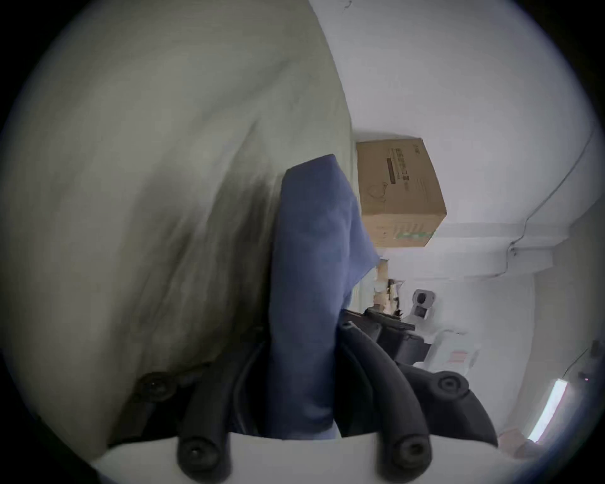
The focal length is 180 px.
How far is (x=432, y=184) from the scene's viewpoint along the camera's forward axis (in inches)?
32.11

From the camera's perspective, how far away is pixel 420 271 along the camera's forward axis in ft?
8.730

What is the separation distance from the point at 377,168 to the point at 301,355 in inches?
44.46

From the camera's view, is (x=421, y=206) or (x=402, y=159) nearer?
(x=421, y=206)

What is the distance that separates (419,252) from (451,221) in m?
0.711

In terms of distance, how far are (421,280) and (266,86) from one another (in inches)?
132.55

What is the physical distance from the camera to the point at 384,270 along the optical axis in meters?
1.818

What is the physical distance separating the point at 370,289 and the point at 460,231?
1.963 metres

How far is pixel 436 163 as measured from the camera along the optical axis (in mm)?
1071

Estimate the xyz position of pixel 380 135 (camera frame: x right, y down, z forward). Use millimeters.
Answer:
(529, -731, 1006)

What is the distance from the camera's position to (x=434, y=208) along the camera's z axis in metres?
0.772

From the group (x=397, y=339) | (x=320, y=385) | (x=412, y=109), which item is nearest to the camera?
(x=320, y=385)

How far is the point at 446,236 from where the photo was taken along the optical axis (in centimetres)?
187.9

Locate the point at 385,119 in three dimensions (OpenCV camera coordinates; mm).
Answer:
(517, -773, 879)

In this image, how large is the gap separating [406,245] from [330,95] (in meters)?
1.148

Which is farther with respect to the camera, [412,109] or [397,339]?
[412,109]

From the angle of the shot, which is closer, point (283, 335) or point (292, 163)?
point (283, 335)

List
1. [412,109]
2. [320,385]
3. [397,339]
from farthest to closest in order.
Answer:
[412,109] → [397,339] → [320,385]

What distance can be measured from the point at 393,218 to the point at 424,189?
26.3 centimetres

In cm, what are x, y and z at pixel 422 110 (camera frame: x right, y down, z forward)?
(72.0, -79.9, 72.5)

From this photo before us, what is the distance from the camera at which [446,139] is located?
842 millimetres

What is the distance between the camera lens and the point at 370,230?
1.046 meters

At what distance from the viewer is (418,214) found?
0.800 meters
